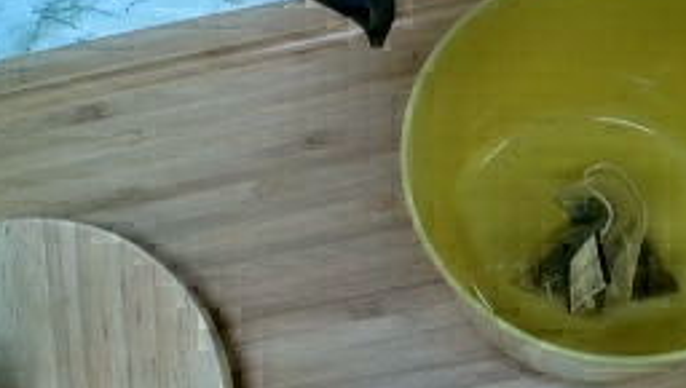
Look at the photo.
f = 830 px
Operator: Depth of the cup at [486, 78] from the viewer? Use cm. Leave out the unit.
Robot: 25.0
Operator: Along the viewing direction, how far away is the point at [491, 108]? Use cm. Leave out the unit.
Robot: 26.9
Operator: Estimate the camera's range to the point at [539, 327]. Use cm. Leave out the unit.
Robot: 26.1
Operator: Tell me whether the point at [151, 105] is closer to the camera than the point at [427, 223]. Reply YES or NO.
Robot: NO
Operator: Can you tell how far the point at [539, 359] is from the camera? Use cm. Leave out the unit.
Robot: 22.8
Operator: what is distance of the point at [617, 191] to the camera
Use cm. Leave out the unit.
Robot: 26.5
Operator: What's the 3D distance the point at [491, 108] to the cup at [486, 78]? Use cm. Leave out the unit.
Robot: 2.0
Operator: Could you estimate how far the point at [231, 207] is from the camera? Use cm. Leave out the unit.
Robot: 30.6
